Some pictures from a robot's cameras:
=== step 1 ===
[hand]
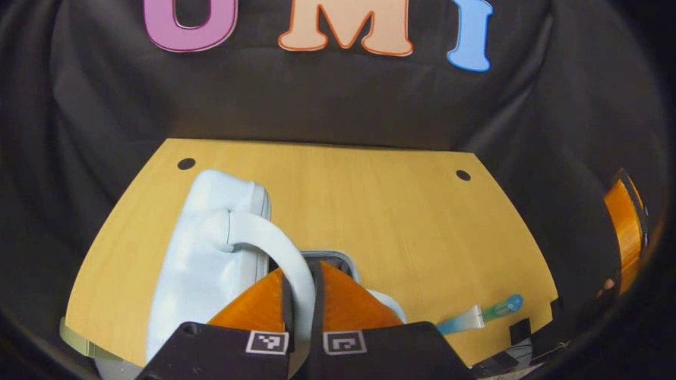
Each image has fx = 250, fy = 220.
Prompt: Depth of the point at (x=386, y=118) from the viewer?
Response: From the viewpoint of this photo, the point at (x=386, y=118) is 675 mm away.

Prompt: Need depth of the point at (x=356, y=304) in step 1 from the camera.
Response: The estimated depth of the point at (x=356, y=304) in step 1 from the camera is 103 mm.

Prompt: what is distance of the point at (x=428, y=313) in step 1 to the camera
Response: The point at (x=428, y=313) in step 1 is at a depth of 372 mm.

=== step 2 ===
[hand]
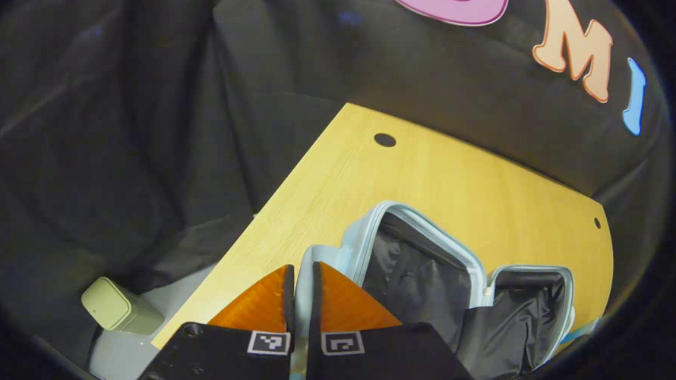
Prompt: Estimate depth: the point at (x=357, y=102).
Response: Along the camera's viewing axis, the point at (x=357, y=102) is 607 mm out.

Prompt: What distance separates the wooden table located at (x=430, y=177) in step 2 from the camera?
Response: Judging by eye, the wooden table located at (x=430, y=177) in step 2 is 475 mm from the camera.

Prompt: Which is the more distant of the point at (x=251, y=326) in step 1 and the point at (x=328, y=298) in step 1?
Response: Between the point at (x=251, y=326) in step 1 and the point at (x=328, y=298) in step 1, the object deeper in the scene is the point at (x=328, y=298) in step 1.

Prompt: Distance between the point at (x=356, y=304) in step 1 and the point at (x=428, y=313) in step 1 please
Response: The distance separating the point at (x=356, y=304) in step 1 and the point at (x=428, y=313) in step 1 is roughly 372 mm.

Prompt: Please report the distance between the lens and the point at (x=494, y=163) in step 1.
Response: The scene depth at the point at (x=494, y=163) in step 1 is 772 mm.

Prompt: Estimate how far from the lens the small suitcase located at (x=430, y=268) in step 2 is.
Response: The z-distance from the camera to the small suitcase located at (x=430, y=268) in step 2 is 288 mm.

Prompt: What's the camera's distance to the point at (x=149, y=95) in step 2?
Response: Seen from the camera, the point at (x=149, y=95) in step 2 lies at a depth of 370 mm.

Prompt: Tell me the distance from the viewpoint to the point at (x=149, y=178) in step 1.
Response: In camera coordinates, the point at (x=149, y=178) in step 1 has a depth of 501 mm.

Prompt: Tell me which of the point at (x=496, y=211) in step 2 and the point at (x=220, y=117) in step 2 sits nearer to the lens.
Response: Weighing the point at (x=496, y=211) in step 2 against the point at (x=220, y=117) in step 2 for camera distance, the nearer is the point at (x=496, y=211) in step 2.

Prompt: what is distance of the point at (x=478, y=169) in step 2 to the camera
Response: In camera coordinates, the point at (x=478, y=169) in step 2 has a depth of 522 mm.

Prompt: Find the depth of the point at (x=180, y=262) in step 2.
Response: Relative to the camera, the point at (x=180, y=262) in step 2 sits at a depth of 649 mm.

